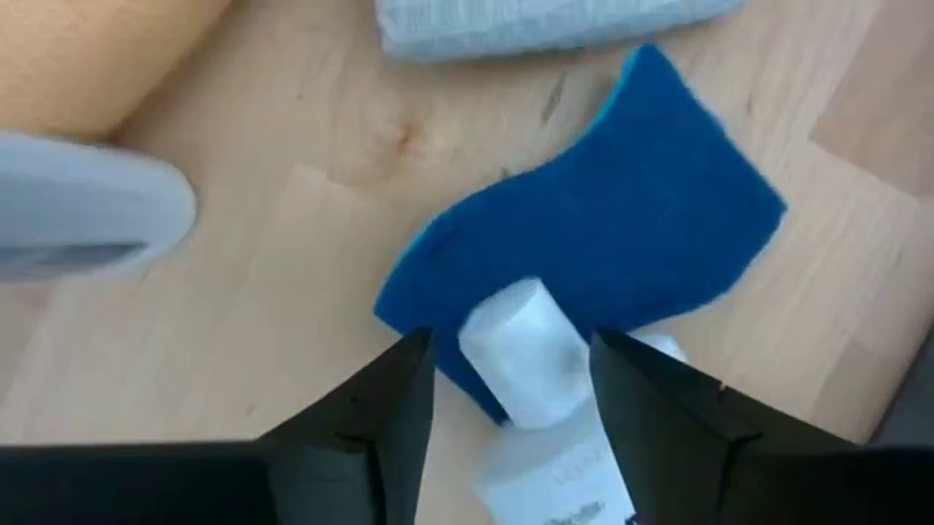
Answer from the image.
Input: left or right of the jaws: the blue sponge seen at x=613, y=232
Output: right
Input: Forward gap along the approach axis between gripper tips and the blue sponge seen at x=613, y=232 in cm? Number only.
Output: 2.9
